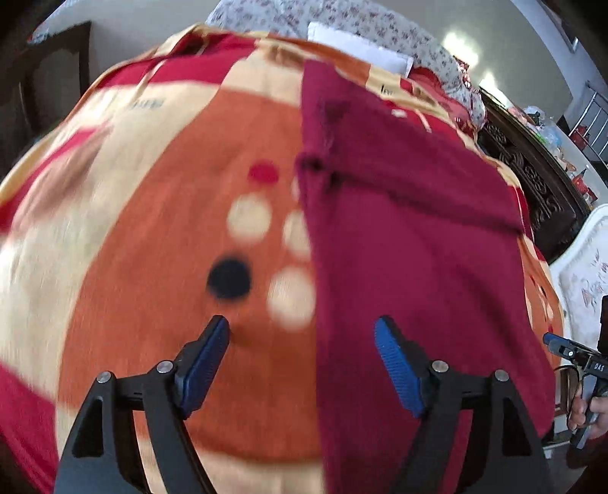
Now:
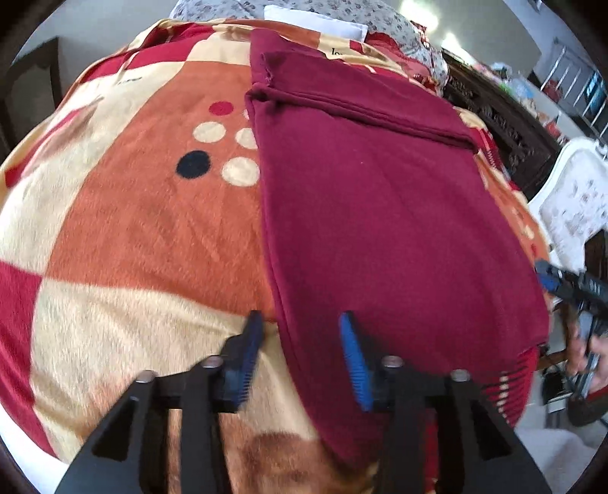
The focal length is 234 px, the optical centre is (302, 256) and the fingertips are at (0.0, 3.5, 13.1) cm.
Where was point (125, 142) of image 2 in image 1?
[134, 221]
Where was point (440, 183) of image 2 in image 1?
[486, 290]
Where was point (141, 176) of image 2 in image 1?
[158, 290]
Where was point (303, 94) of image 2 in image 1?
[366, 168]
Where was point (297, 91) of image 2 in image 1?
[359, 164]
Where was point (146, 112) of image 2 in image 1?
[163, 169]
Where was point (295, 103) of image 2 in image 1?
[354, 179]
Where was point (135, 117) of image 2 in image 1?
[148, 175]
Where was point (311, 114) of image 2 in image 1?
[371, 197]
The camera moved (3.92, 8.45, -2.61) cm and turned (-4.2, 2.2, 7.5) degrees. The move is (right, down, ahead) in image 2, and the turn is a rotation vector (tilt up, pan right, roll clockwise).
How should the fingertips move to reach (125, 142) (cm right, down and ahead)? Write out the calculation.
Same point in image 1: (134, 221)
Lens distortion: too large to triangulate
Estimated depth ~ 14.6 cm
Right of the camera ~ -15.9 cm
Down from the camera ~ -10.2 cm
From the fingertips = (right, down, depth) - fingertips = (-15.9, -10.2, 14.6) - (0.0, 3.5, 13.1) = (-15.9, -13.7, 1.5) cm
Would closing now pinch that exact spot? no
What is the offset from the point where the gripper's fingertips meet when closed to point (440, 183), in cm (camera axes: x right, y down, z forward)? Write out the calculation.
Same point in image 1: (486, 290)
Lens distortion: too large to triangulate
Estimated depth ~ 22.6 cm
Right of the camera ~ 15.8 cm
Down from the camera ~ -8.4 cm
From the fingertips = (right, down, depth) - fingertips = (15.8, -8.4, 22.6) - (0.0, 3.5, 13.1) = (15.8, -11.9, 9.5) cm
Would closing now pinch that exact spot? no
